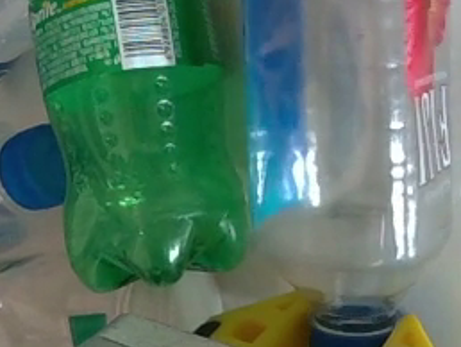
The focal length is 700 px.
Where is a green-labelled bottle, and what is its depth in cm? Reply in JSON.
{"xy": [131, 76], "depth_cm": 21.3}
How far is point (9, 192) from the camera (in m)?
0.278
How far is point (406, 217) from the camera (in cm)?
19.2
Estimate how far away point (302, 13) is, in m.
0.187
